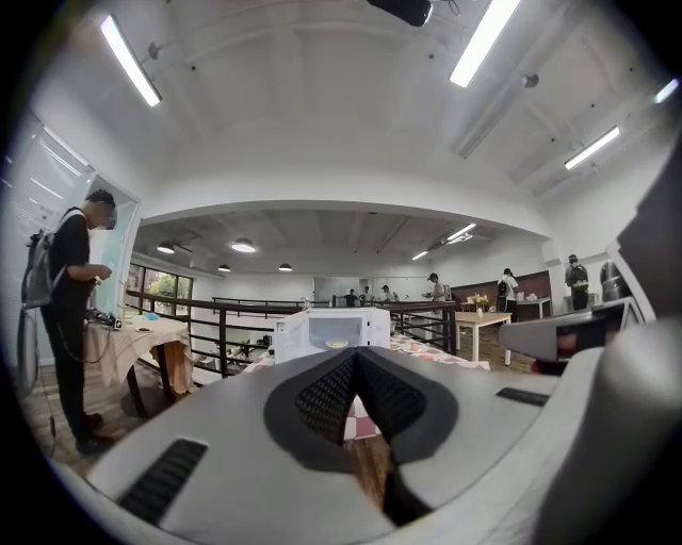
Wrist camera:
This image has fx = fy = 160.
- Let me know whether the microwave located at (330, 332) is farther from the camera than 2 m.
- No
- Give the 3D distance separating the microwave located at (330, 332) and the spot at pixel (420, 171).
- 2.15 m
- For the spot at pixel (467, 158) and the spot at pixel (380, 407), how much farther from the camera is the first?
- 1.82 m
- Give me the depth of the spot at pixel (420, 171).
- 1.82 m
